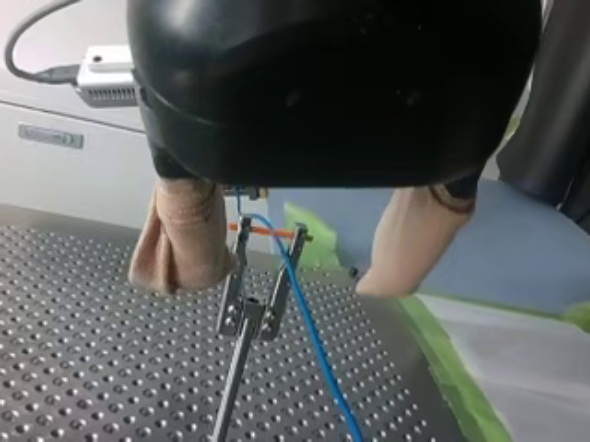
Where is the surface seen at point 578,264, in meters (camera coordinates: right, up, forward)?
(0.474, -0.073, 0.965)

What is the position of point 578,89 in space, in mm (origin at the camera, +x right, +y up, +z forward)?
(545, 254, 1118)

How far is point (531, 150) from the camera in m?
1.207

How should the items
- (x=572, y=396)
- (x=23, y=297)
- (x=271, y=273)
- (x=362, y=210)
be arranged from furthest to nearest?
(x=362, y=210) → (x=271, y=273) → (x=572, y=396) → (x=23, y=297)

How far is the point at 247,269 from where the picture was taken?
2.077 ft

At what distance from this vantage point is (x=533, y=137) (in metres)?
1.214

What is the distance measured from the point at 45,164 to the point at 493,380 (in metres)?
0.875

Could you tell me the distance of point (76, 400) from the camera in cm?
35.6

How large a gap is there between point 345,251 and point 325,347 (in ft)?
1.012

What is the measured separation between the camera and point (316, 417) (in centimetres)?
41.0

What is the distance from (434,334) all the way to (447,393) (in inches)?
4.50

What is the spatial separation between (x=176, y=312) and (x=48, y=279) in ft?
0.392

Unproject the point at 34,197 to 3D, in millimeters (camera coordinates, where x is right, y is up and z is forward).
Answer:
(-503, 45, 1064)

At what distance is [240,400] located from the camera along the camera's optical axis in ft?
1.315

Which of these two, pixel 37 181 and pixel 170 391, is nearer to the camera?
pixel 170 391

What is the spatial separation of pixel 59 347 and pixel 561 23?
1.152 metres

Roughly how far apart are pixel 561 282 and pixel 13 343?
2.578 ft

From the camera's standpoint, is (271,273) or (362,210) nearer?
(271,273)

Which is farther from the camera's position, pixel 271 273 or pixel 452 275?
pixel 452 275

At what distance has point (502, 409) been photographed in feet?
1.613

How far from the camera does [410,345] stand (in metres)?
0.558

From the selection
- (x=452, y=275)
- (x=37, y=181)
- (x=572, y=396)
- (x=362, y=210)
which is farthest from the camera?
(x=37, y=181)

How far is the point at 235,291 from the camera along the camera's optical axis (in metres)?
0.275
